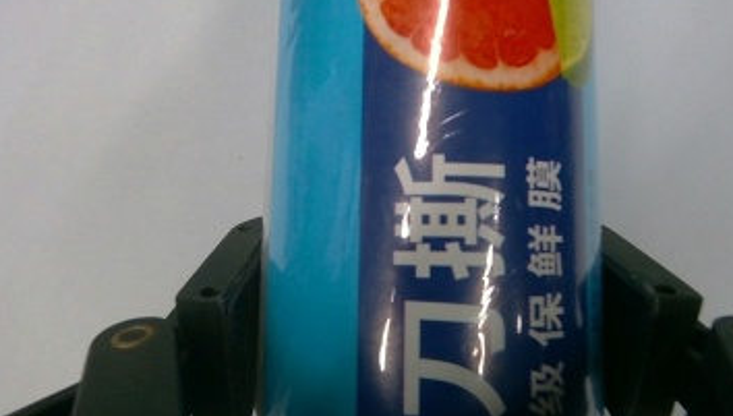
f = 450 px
Query: For pixel <193, 174> and pixel <220, 328>, which is farther from the camera?
Result: When pixel <193, 174> and pixel <220, 328> are compared by camera distance, the farther is pixel <193, 174>.
Query: Which is more close to camera, pixel <36, 7> or pixel <628, 114>?
Result: When pixel <36, 7> and pixel <628, 114> are compared by distance to the camera, the closer is pixel <628, 114>.
Query: What depth would a depth sensor at the camera report for pixel <172, 228>, in m?
Result: The picture puts pixel <172, 228> at a depth of 0.123 metres.
Query: Camera distance of pixel <71, 350>, in m?
Result: The z-distance from the camera to pixel <71, 350> is 0.124 metres.
Query: Pixel <220, 328> from pixel <172, 228>, distance, in m?
Result: Measured point to point, pixel <220, 328> and pixel <172, 228> are 0.069 metres apart.
Query: Estimate the distance from the camera to pixel <636, 85>. (Unit: m)
Result: The distance between the lens and pixel <636, 85> is 0.109 metres.
